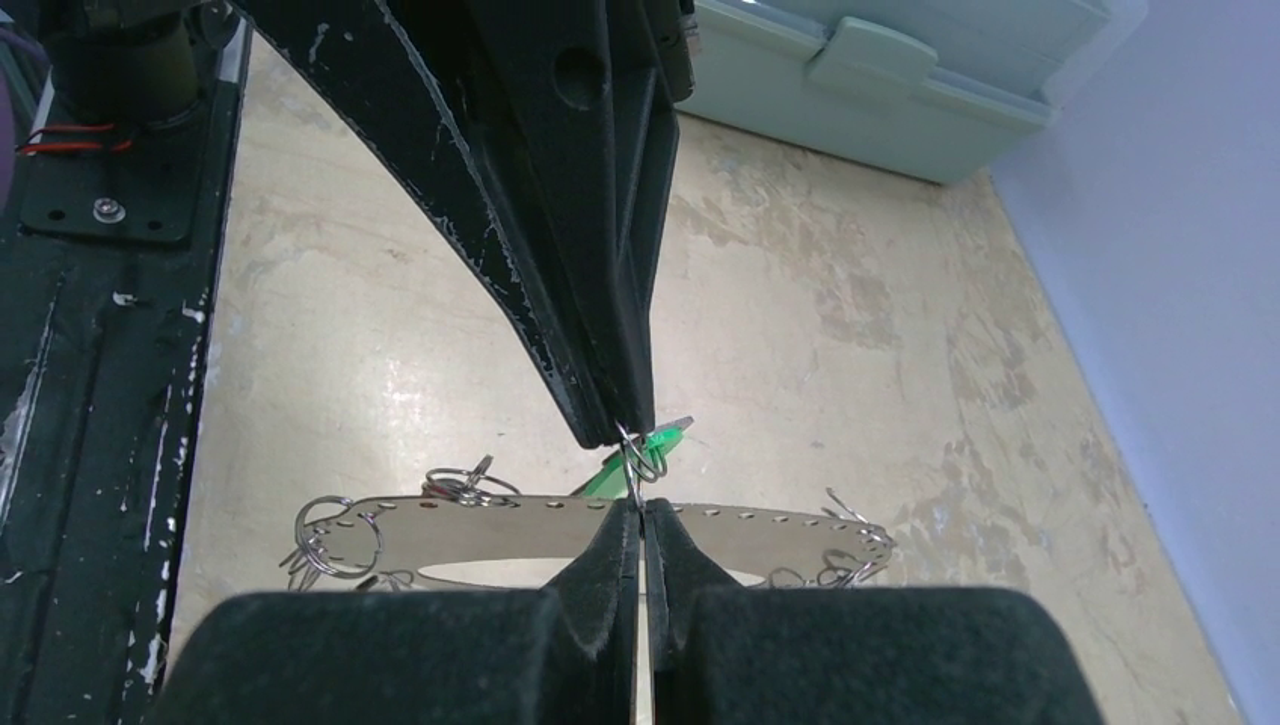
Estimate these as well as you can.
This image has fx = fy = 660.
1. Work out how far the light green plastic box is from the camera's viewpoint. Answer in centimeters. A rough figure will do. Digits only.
53
